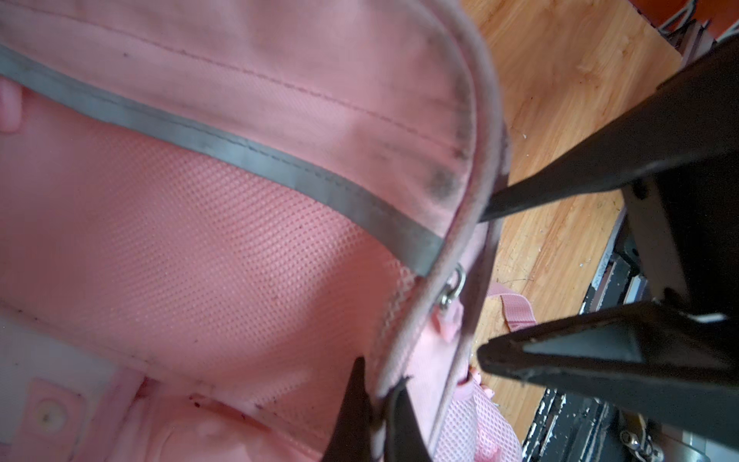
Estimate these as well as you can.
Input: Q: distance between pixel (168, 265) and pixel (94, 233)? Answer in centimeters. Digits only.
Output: 2.7
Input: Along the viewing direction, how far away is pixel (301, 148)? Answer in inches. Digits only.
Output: 3.0
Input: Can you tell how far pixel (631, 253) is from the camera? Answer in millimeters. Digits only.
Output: 305
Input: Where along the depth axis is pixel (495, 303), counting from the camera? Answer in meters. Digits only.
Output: 0.258
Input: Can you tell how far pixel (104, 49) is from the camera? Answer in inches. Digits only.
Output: 3.3
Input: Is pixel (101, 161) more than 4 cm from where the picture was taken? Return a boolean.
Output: true
